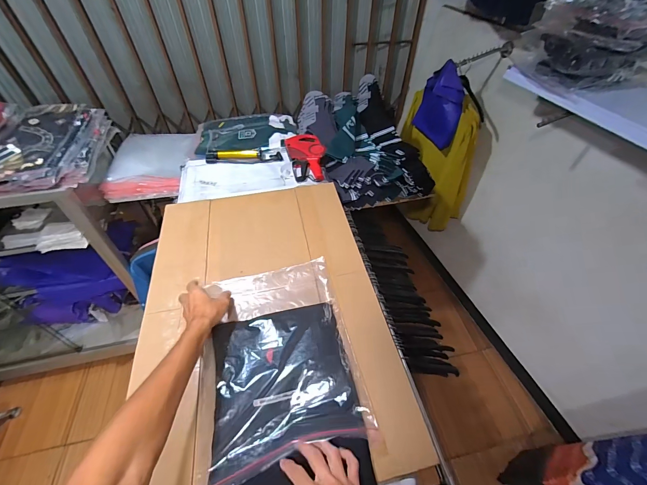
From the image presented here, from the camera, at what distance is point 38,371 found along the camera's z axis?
1.50m

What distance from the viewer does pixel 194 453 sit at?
1.638 ft

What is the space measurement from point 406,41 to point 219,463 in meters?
2.25

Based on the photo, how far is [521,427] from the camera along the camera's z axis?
1.36 m

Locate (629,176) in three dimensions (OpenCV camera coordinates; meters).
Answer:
(1.029, -0.223, 0.977)

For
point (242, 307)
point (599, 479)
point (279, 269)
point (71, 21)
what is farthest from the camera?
point (71, 21)

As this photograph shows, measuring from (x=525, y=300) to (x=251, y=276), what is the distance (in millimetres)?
1389

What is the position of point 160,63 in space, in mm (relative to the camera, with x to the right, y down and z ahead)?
(-940, -1039, 1743)

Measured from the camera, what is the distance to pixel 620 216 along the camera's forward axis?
1058 mm

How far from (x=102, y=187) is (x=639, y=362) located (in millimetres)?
2046

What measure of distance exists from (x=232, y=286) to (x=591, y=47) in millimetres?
1188

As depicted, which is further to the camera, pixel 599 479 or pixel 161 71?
pixel 161 71

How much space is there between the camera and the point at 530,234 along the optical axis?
1.39 meters

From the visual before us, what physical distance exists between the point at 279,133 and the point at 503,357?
1.54 m

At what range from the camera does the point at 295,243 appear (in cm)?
79.1

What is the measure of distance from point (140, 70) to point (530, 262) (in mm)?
2351

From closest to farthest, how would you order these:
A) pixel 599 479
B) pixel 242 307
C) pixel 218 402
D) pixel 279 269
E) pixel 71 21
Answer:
pixel 218 402, pixel 242 307, pixel 279 269, pixel 599 479, pixel 71 21

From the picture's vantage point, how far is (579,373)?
128.7 centimetres

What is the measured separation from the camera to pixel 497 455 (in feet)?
4.31

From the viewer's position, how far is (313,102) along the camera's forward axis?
1167 millimetres

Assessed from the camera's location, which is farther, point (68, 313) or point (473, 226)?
point (473, 226)

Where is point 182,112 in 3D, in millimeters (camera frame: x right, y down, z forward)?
(-911, -841, 1953)

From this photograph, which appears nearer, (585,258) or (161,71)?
(585,258)
